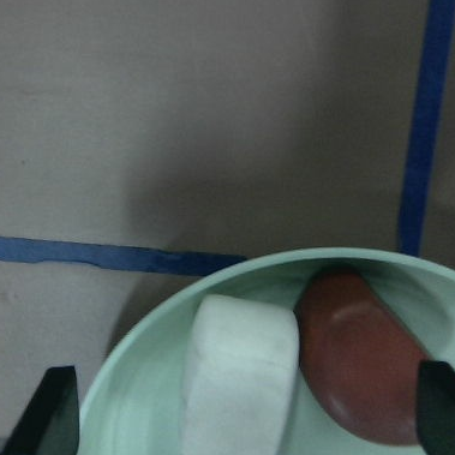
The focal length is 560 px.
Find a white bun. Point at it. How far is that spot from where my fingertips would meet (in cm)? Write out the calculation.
Where the fingertips would meet: at (243, 379), depth ≈ 16.0 cm
White bun: at (239, 376), depth ≈ 18.1 cm
Forward = object depth − fingertip depth = 18.1 − 16.0 = 2.1 cm
Right of the fingertips ≈ 0.0 cm
Down from the fingertips ≈ 0.6 cm
Total distance = √(forward² + right² + down²) = √(2.1² + 0.0² + 0.6²) = 2.2 cm
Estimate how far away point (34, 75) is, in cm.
20.5
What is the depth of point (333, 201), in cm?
21.3
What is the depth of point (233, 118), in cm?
20.7
